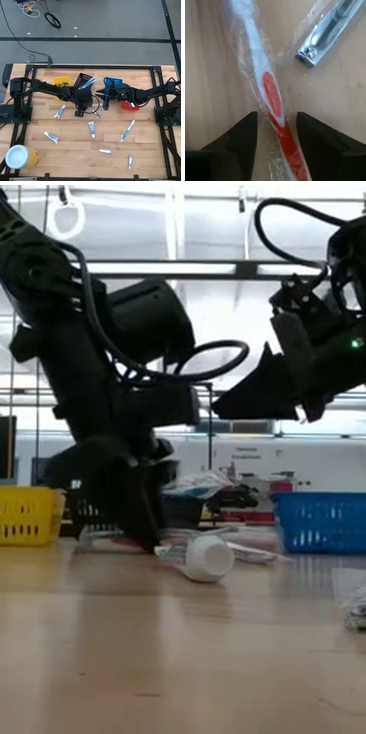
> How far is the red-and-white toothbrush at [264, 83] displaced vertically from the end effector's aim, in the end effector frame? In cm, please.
up by 2.2
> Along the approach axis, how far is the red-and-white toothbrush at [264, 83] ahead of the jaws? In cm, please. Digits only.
1.2
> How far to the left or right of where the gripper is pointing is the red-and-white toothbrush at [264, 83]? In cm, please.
left by 0.9
